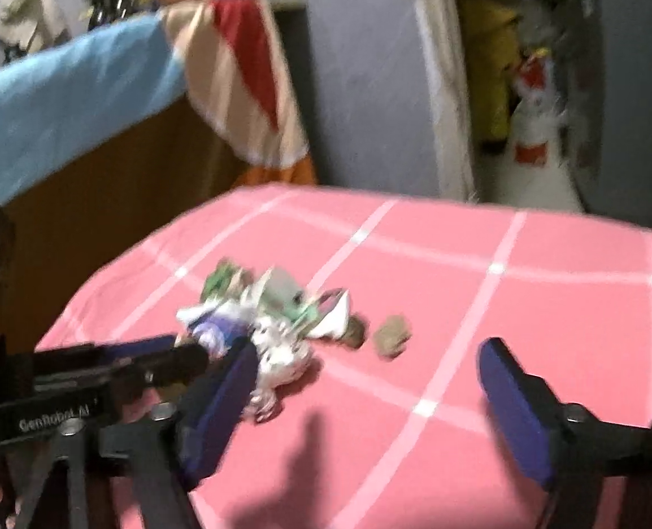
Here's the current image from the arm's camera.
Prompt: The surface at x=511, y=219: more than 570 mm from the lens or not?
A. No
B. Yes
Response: A.

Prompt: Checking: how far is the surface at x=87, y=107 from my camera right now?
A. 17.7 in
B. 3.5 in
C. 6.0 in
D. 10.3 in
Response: D.

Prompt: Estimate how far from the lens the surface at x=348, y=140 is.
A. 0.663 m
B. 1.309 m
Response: A.

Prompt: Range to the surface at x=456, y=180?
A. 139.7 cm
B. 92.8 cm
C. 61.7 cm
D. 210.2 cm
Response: C.

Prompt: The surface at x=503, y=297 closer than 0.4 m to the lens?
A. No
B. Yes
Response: B.

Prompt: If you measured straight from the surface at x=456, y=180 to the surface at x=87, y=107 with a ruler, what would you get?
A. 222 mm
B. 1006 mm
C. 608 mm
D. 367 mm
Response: C.

